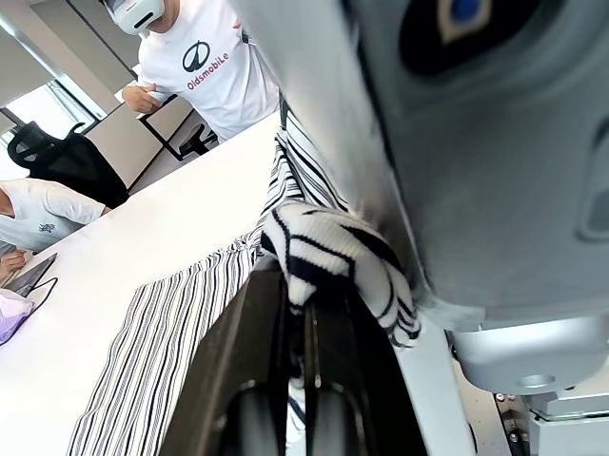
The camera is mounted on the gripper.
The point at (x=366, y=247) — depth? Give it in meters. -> Roughly 0.07 meters.
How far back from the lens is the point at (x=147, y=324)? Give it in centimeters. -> Roughly 37 centimeters.
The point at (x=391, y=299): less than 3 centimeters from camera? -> No.
